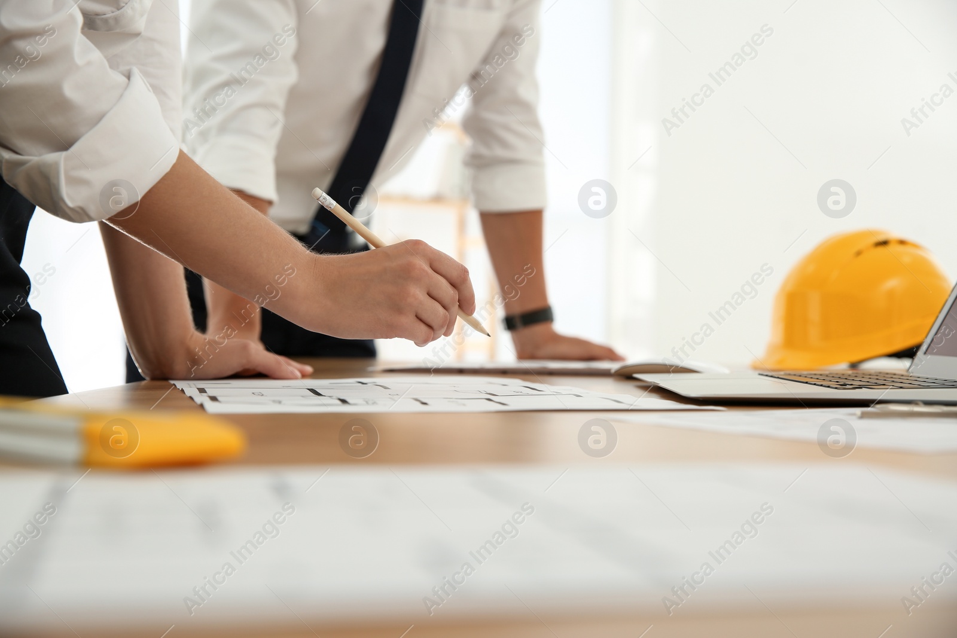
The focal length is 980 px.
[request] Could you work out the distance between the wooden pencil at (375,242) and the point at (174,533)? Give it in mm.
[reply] 455
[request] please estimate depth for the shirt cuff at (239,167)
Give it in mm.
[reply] 949
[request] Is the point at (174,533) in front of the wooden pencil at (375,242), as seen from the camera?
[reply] Yes
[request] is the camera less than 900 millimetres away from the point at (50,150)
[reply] Yes
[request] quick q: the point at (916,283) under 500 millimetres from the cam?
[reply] No
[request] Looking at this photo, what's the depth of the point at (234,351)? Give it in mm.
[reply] 767
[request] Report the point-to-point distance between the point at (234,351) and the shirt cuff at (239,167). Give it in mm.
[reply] 254
